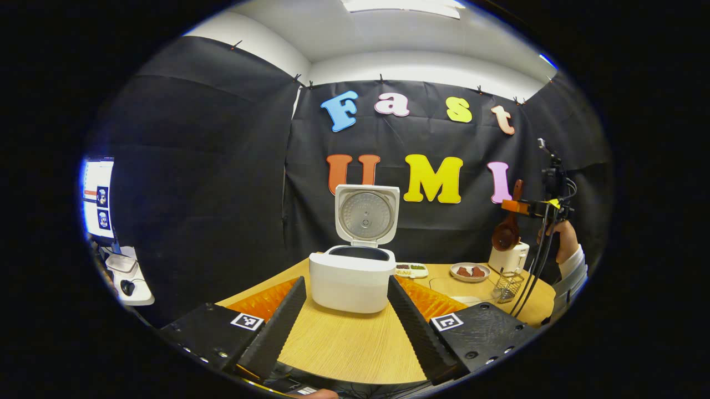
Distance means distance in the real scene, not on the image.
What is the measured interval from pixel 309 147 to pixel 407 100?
2.270 ft

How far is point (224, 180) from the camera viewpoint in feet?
2.121

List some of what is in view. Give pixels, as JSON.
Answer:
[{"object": "chopstick holder", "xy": [506, 285]}]

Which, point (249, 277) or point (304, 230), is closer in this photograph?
point (249, 277)

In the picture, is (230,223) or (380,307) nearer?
(380,307)

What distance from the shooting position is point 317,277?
1.236 ft

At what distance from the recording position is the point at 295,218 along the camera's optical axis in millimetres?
1010

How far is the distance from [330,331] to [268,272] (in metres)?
0.740

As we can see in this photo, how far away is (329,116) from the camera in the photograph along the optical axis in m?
0.994

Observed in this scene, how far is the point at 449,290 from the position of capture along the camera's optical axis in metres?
0.484

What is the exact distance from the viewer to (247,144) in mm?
729

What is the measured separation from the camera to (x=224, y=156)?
62.4 cm

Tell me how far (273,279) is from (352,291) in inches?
14.52

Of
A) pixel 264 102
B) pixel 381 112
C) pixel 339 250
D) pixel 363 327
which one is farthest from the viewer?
pixel 381 112

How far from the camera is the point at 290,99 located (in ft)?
3.023

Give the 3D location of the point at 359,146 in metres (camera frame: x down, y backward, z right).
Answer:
(-0.371, -0.963, 0.029)

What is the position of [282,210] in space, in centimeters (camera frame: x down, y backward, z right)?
(4.7, -99.0, -42.7)

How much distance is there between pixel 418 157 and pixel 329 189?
1.750 ft
